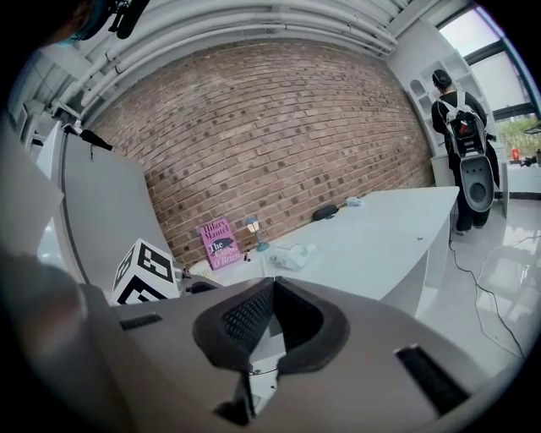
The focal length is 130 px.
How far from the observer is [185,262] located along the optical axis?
0.671m

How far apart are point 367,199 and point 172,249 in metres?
1.280

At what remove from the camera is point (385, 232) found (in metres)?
0.339

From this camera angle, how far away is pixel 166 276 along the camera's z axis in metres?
0.123

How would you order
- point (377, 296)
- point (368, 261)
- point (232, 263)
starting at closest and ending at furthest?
point (377, 296), point (368, 261), point (232, 263)

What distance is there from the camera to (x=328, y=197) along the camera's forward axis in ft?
2.621

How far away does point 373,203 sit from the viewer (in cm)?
62.0

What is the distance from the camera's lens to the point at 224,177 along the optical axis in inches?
26.90

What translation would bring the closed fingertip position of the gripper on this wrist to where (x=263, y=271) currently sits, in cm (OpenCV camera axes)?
(-2.2, 8.5, 18.8)

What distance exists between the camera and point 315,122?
75.1 cm

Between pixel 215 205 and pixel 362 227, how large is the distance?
73.0cm

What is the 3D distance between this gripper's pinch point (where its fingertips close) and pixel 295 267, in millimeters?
282

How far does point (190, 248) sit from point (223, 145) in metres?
0.644

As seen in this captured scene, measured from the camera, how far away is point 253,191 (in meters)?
0.717

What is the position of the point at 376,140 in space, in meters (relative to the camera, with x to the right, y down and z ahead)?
(0.890, -0.646, 0.855)

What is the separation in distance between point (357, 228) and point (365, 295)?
31.8cm

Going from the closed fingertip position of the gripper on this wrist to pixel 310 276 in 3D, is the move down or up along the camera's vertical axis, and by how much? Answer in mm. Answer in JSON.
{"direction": "down", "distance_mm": 120}

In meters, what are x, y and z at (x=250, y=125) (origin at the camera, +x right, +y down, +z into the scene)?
(-0.149, -0.543, 0.684)

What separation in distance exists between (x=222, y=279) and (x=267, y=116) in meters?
0.896

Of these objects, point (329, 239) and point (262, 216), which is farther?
point (262, 216)

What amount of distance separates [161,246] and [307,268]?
716 millimetres

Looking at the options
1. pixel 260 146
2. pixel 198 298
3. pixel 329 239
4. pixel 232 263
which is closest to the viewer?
pixel 198 298

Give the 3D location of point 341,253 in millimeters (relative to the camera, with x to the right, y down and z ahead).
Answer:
(208, 122, 364)

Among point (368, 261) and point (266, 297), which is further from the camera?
point (368, 261)

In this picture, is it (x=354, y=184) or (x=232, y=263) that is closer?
(x=232, y=263)

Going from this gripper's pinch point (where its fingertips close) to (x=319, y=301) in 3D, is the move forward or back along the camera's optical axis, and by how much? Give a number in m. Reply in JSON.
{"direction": "back", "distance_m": 0.042}

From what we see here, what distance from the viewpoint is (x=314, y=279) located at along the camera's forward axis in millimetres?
309
